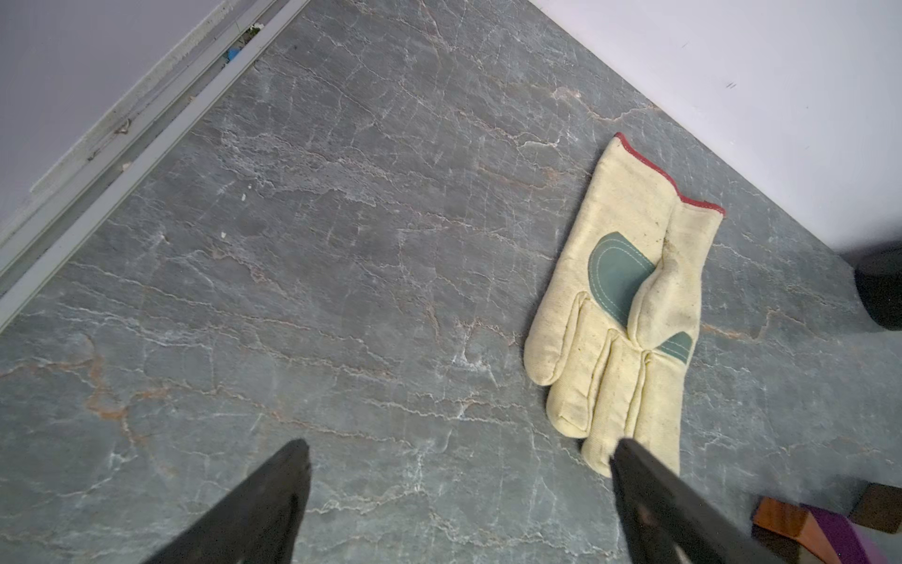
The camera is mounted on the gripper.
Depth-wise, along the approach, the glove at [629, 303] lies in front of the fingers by 6 inches.
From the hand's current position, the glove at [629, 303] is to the right.
